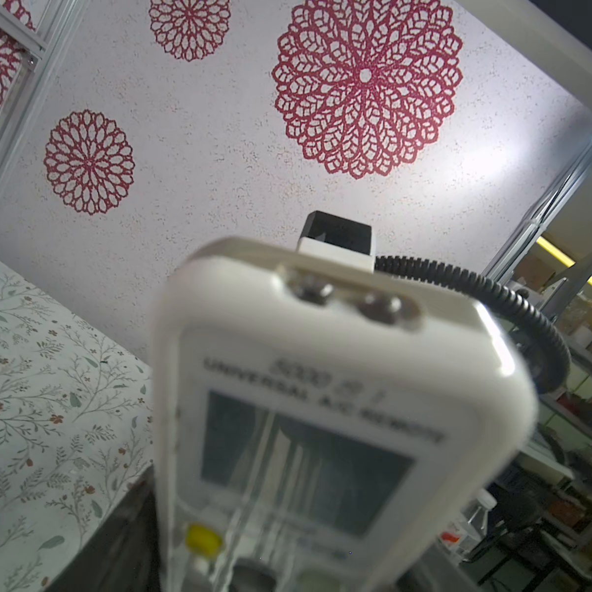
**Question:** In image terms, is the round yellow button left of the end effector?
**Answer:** Yes.

